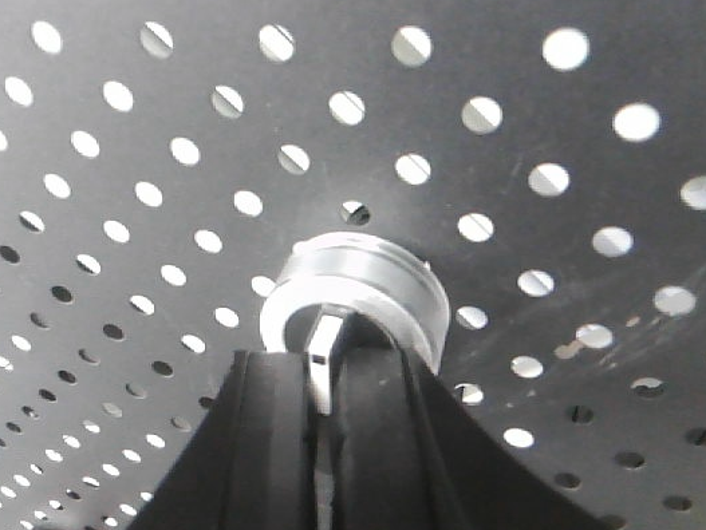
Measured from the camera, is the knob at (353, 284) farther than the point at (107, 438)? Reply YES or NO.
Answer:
NO
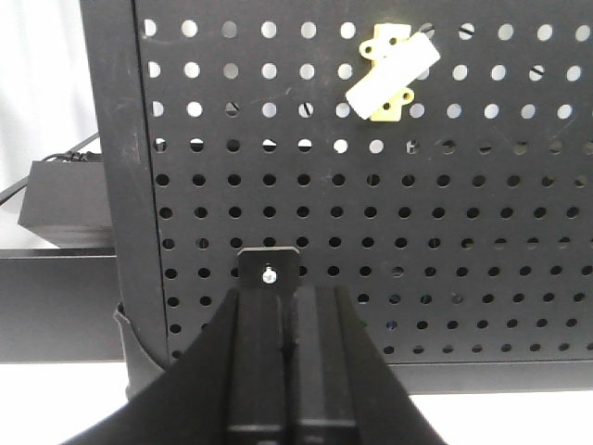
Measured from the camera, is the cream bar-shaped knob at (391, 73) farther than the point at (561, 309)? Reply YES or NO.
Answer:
NO
